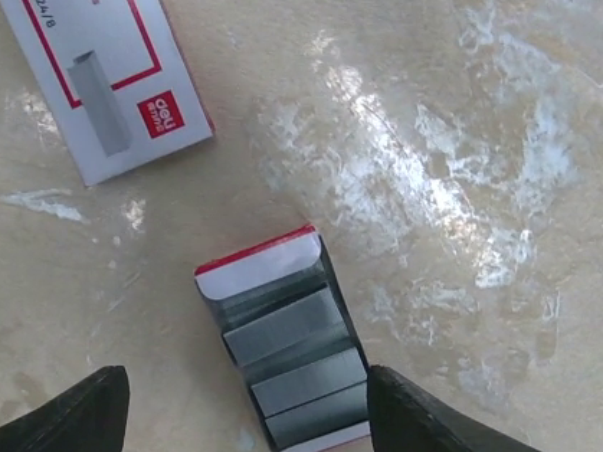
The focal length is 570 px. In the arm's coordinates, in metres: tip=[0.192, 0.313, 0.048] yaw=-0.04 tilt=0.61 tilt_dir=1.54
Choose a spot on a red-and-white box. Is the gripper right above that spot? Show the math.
Red-and-white box: at (88, 20)
Going straight down, the gripper lands at: (247, 346)
Error right in the picture ≈ -0.041 m
Error up in the picture ≈ 0.090 m
Picture right, in the arm's axes = (cos(yaw), sin(yaw)) = (cos(-0.04), sin(-0.04)) = (0.999, -0.040)
Picture up, in the arm's axes = (-sin(yaw), cos(yaw)) = (0.040, 0.999)
Move = error right * picture right + error up * picture up = -0.041 * (0.999, -0.040) + 0.090 * (0.040, 0.999) = (-0.037, 0.092) m
Goal = tip + move = (0.192, 0.313) + (-0.037, 0.092) = (0.155, 0.405) m
Length of the move = sqrt((-0.037)^2 + 0.092^2) = 0.099 m
Lined up (within 0.02 m)? 0.099 >= 0.02, so no
